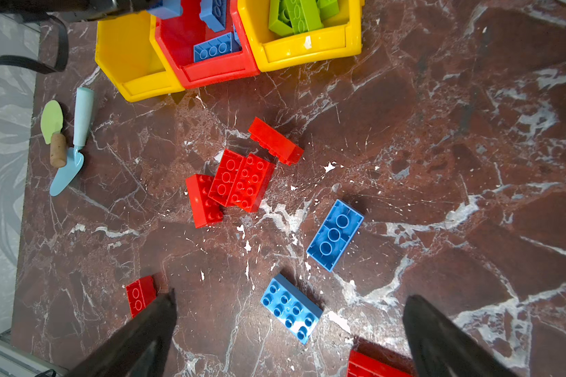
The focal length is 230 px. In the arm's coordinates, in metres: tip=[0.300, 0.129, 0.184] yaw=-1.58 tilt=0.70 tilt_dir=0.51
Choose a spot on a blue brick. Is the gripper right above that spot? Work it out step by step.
Blue brick: at (337, 231)
Going straight down, the gripper lands at: (346, 245)
Offset right in the picture ≈ -0.010 m
Offset up in the picture ≈ 0.012 m
Picture right, in the arm's axes = (cos(yaw), sin(yaw)) = (cos(-1.58), sin(-1.58)) = (-0.009, -1.000)
Picture up, in the arm's axes = (-sin(yaw), cos(yaw)) = (1.000, -0.009)
Move = offset right * picture right + offset up * picture up = -0.010 * (-0.009, -1.000) + 0.012 * (1.000, -0.009) = (0.012, 0.010) m
New position = tip + move = (0.300, 0.129) + (0.012, 0.010) = (0.312, 0.139) m
Length of the move = sqrt(0.012^2 + 0.010^2) = 0.016 m
Lined up (within 0.02 m)? 0.016 < 0.02, so yes
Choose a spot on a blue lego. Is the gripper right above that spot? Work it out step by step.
Blue lego: at (284, 300)
Going straight down, the gripper lands at: (346, 245)
Offset right in the picture ≈ -0.069 m
Offset up in the picture ≈ -0.060 m
Picture right, in the arm's axes = (cos(yaw), sin(yaw)) = (cos(-1.58), sin(-1.58)) = (-0.009, -1.000)
Picture up, in the arm's axes = (-sin(yaw), cos(yaw)) = (1.000, -0.009)
Move = offset right * picture right + offset up * picture up = -0.069 * (-0.009, -1.000) + (-0.060) * (1.000, -0.009) = (-0.059, 0.070) m
New position = tip + move = (0.300, 0.129) + (-0.059, 0.070) = (0.241, 0.199) m
Length of the move = sqrt((-0.059)^2 + 0.070^2) = 0.092 m
Lined up (within 0.02 m)? 0.092 >= 0.02, so no
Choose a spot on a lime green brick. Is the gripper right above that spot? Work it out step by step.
Lime green brick: at (277, 26)
Going straight down, the gripper lands at: (346, 245)
Offset right in the picture ≈ -0.072 m
Offset up in the picture ≈ 0.237 m
Picture right, in the arm's axes = (cos(yaw), sin(yaw)) = (cos(-1.58), sin(-1.58)) = (-0.009, -1.000)
Picture up, in the arm's axes = (-sin(yaw), cos(yaw)) = (1.000, -0.009)
Move = offset right * picture right + offset up * picture up = -0.072 * (-0.009, -1.000) + 0.237 * (1.000, -0.009) = (0.238, 0.070) m
New position = tip + move = (0.300, 0.129) + (0.238, 0.070) = (0.538, 0.199) m
Length of the move = sqrt(0.238^2 + 0.070^2) = 0.248 m
Lined up (within 0.02 m)? 0.248 >= 0.02, so no
